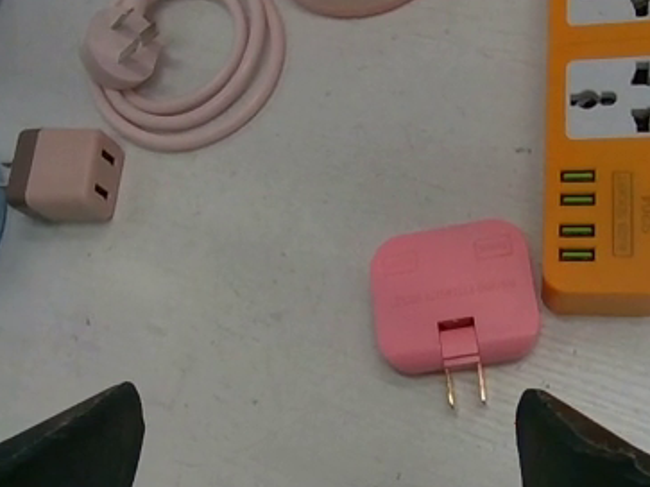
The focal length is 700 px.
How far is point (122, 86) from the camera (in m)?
0.348
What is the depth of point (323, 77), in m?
0.337
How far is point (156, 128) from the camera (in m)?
0.348
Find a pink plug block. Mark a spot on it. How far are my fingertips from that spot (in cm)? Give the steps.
Where the fingertips would meet: at (327, 405), depth: about 14.9 cm
Pink plug block: at (453, 298), depth: about 28.0 cm
Ahead = object depth - fingertip depth = 28.0 - 14.9 = 13.1 cm
Right of the fingertips: about 4.5 cm
Down from the fingertips: about -2.8 cm
Total distance = sqrt(ahead^2 + right^2 + down^2) = sqrt(13.1^2 + 4.5^2 + (-2.8)^2) = 14.1 cm
